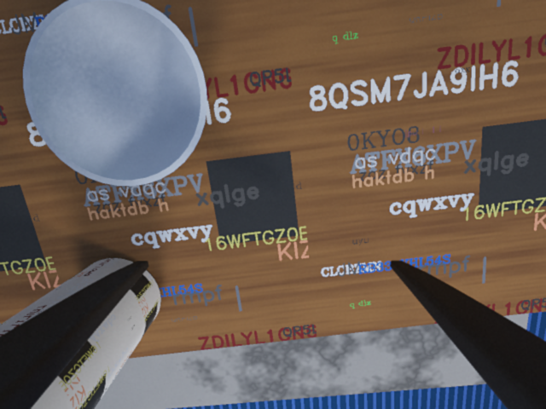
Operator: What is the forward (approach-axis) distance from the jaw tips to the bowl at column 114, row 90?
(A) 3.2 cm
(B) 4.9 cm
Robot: (B)
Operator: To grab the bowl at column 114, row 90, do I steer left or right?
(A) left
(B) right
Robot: (A)
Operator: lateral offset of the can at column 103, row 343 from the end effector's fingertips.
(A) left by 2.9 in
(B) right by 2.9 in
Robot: (A)
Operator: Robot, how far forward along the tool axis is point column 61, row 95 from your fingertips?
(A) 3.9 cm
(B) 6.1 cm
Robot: (A)
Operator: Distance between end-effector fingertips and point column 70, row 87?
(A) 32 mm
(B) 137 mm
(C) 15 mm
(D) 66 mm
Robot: (B)
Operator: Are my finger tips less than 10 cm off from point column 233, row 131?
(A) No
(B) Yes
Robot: (B)
